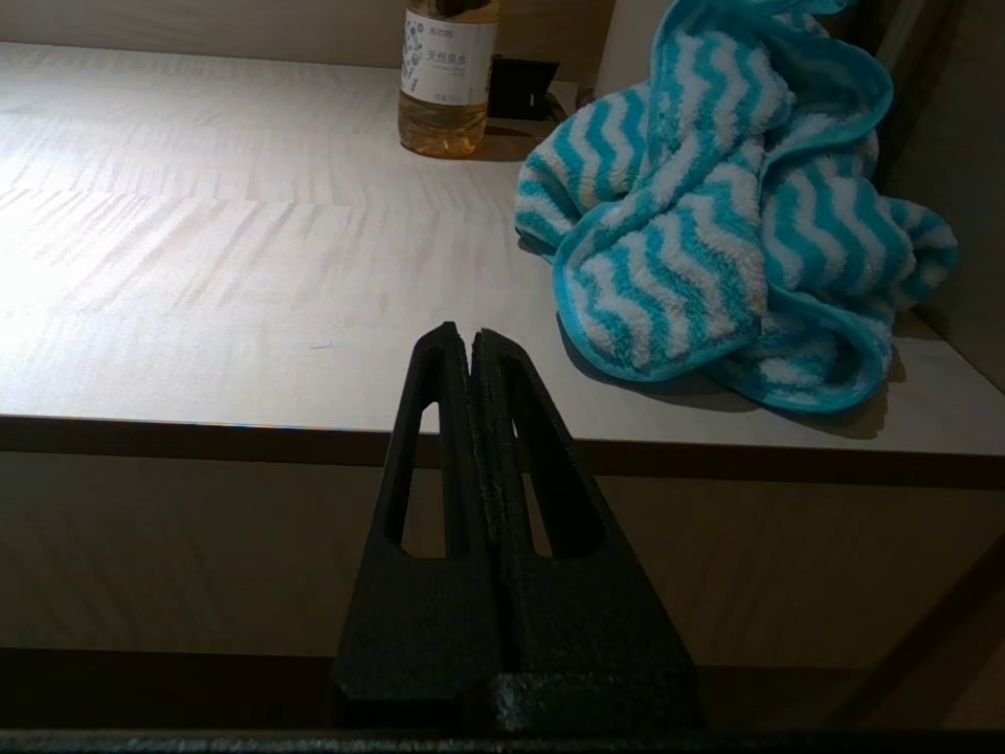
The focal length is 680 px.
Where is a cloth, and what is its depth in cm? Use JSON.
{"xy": [732, 249], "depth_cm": 27.8}
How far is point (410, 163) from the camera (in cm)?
49.0
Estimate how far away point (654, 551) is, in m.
0.310
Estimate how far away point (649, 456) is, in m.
0.281
